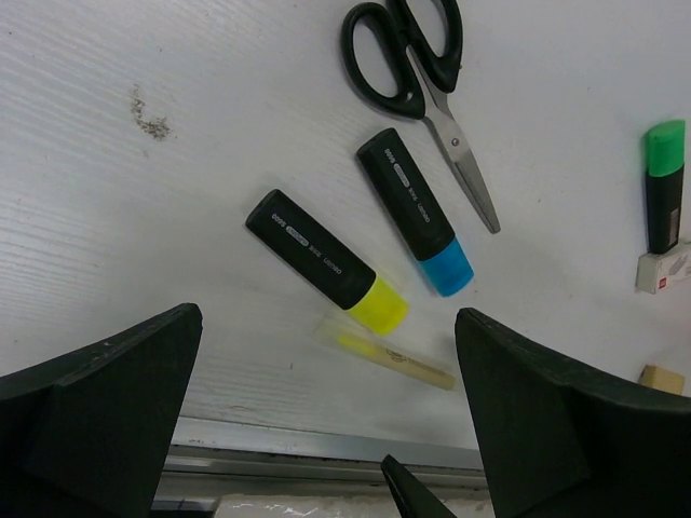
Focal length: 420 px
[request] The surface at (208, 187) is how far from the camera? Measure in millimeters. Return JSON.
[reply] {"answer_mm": 195}
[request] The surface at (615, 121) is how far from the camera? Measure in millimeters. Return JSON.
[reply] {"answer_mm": 282}
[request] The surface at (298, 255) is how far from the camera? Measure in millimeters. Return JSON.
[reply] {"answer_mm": 210}
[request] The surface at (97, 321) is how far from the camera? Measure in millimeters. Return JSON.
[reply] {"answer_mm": 195}
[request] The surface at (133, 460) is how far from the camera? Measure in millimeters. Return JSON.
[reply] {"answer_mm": 103}
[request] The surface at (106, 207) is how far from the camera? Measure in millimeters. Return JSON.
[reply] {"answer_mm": 181}
